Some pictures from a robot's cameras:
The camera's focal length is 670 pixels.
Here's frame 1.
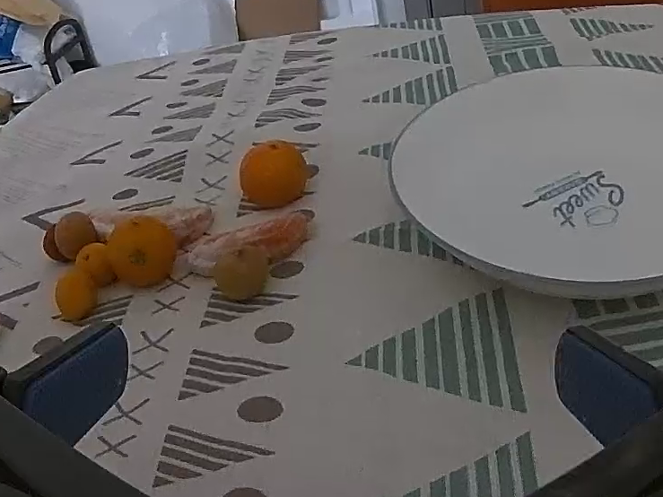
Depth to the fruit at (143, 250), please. About 349 millimetres.
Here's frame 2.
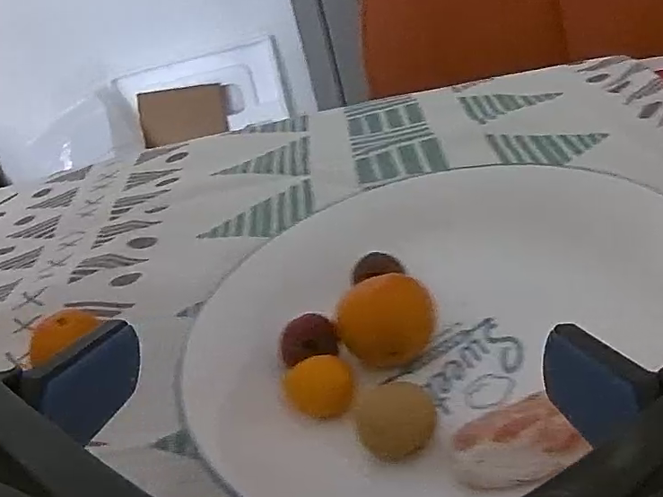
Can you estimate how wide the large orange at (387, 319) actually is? About 39 millimetres.
